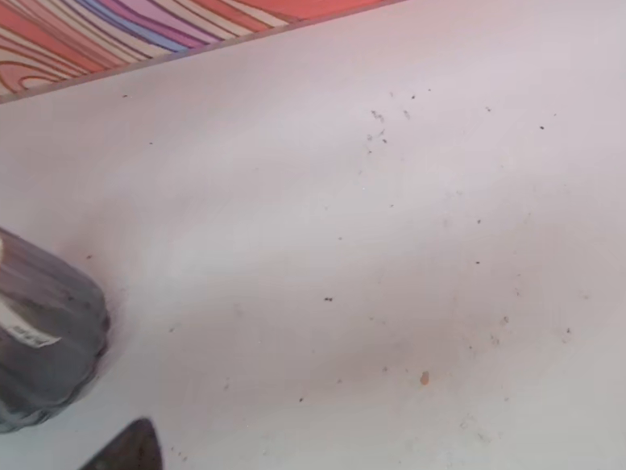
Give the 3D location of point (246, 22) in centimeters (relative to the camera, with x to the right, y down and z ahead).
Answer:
(-7.5, -23.0, 61.6)

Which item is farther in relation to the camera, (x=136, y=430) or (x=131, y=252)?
(x=131, y=252)

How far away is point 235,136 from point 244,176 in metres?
0.049

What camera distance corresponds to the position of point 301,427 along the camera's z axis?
1.198 ft

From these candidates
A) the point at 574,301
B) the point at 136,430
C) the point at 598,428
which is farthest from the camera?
the point at 574,301

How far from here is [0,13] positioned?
23.35 inches

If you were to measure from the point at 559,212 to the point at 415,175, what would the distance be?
118 mm

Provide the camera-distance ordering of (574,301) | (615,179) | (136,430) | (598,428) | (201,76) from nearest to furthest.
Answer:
(136,430), (598,428), (574,301), (615,179), (201,76)

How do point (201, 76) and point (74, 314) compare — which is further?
point (201, 76)

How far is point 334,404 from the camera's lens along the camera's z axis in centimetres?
36.7

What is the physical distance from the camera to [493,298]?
1.207 ft

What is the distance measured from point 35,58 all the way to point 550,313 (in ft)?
1.928

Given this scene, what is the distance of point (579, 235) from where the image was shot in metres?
0.372

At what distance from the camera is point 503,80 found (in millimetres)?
466

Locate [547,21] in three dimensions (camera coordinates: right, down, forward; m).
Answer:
(0.235, -0.200, 0.490)

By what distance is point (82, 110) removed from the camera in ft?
1.936

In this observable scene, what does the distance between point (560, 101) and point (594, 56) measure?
0.067m

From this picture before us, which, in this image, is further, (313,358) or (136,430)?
(313,358)

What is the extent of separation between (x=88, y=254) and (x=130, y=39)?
0.259 m

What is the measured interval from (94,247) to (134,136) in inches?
4.47

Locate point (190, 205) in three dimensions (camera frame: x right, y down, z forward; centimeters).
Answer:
(-9.9, -2.8, 48.5)

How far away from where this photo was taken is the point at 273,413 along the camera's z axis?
14.77 inches

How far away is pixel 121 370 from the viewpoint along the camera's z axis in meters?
0.421
